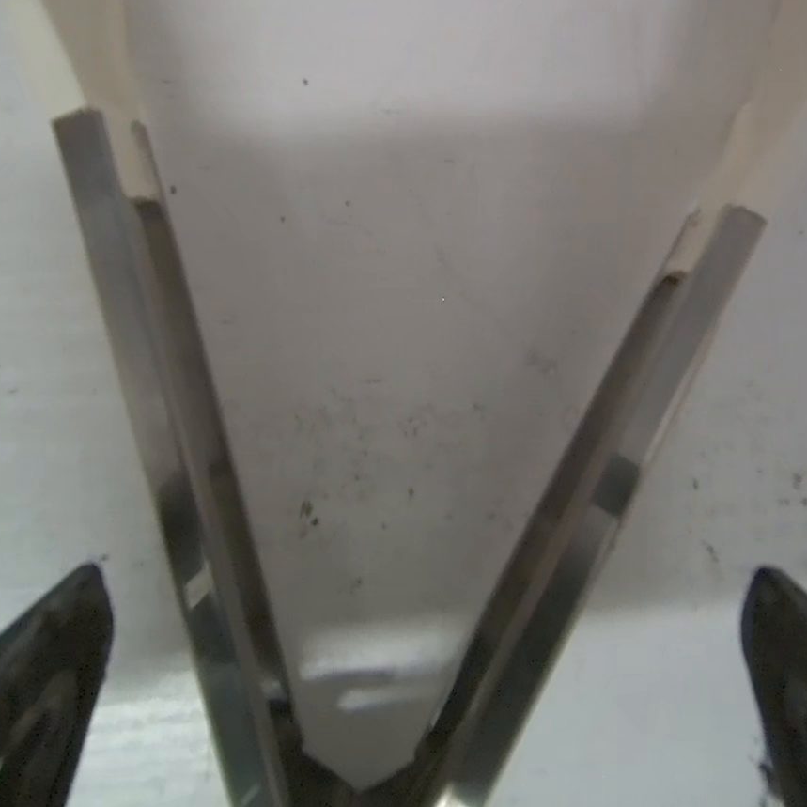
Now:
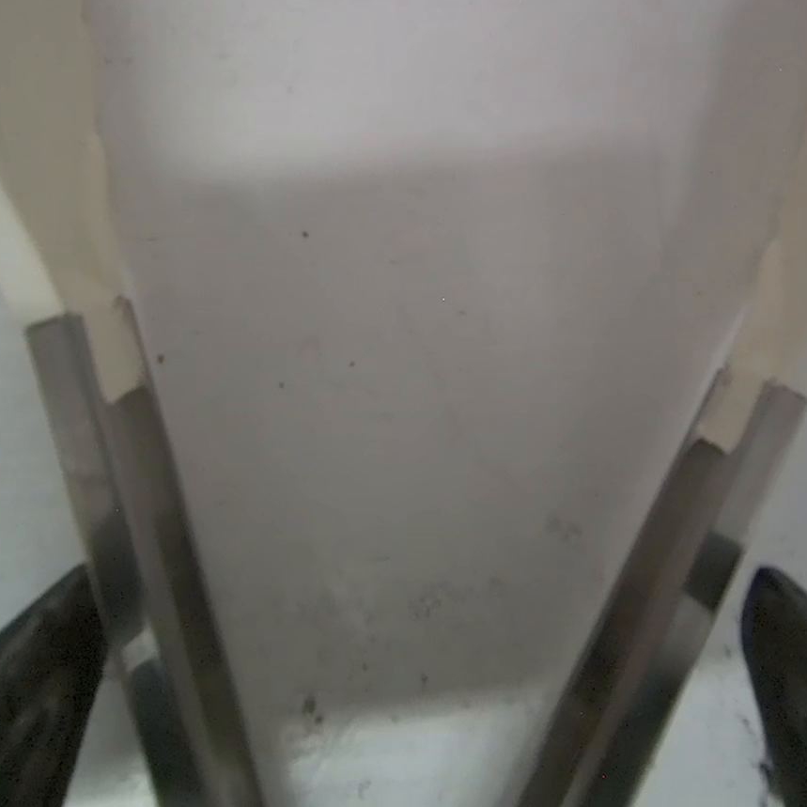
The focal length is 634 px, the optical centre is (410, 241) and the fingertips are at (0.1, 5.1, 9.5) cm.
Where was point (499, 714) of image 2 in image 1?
[479, 526]
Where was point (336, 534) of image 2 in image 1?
[332, 357]
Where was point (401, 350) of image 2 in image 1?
[393, 192]
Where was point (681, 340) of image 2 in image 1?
[656, 194]
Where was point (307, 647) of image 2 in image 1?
[305, 457]
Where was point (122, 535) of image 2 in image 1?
[140, 316]
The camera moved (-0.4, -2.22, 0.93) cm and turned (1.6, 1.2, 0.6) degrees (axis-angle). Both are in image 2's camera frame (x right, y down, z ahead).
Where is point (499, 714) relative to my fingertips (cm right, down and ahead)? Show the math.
In image 1: (479, 526)
Lens distortion: small
With the camera's turn undone = (479, 526) rotated by (-1.6, -1.2, -0.6) degrees = (470, 546)
Parallax in y = 546 - 714 = -168 px
Pixels from centre = 546 - 241 = 305 px
Depth = (focal length * move down - pixels from centre * move ahead) / parallax = (634 * (-2.22) - 305 * 0.93) / (-168) = (-1407.48 - 283.65) / (-168) = -1691.13 / (-168) = 10.1 cm
Right of the camera ~ 1.4 cm
Down from the camera ~ 7.0 cm
From the fingertips = (right, down, depth) - fingertips = (1.4, 7.0, 10.1) - (0.1, 5.1, 9.5) = (1.3, 1.9, 0.6) cm
Is that point where the fingertips would close? no
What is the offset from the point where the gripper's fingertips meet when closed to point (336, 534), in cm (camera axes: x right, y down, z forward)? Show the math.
In image 1: (332, 357)
Lens distortion: small
With the camera's turn undone = (332, 357) rotated by (-1.6, -1.2, -0.6) degrees = (319, 377)
Parallax in y = 377 - 534 = -157 px
Pixels from centre = 377 - 241 = 136 px
Depth = (focal length * move down - pixels from centre * move ahead) / parallax = (634 * (-2.22) - 136 * 0.93) / (-157) = (-1407.48 - 126.48) / (-157) = -1533.96 / (-157) = 9.8 cm
Right of the camera ~ -1.1 cm
Down from the camera ~ 4.2 cm
From the fingertips = (right, down, depth) - fingertips = (-1.1, 4.2, 9.8) - (0.1, 5.1, 9.5) = (-1.2, -0.9, 0.3) cm
Is that point where the fingertips would close? maybe
